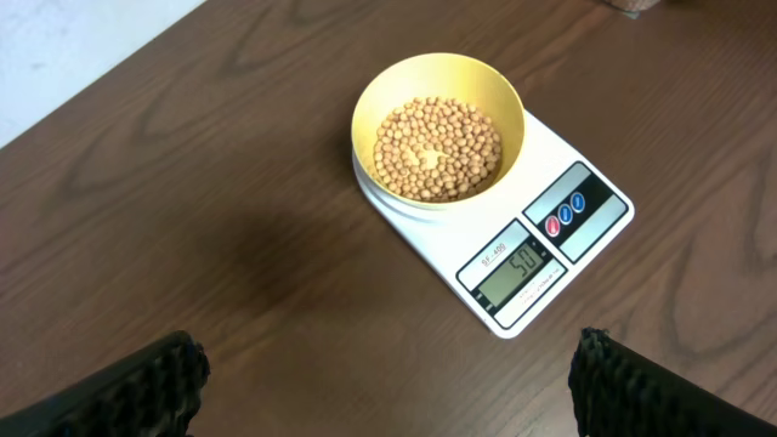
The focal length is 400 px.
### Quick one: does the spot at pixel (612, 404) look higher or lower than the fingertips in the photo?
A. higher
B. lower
B.

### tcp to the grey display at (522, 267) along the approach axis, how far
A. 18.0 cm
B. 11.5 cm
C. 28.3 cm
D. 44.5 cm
A.

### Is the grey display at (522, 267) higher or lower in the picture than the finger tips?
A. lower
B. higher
B.

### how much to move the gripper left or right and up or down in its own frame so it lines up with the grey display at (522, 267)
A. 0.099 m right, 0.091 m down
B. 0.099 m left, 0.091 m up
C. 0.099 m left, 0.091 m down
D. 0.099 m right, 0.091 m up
A.

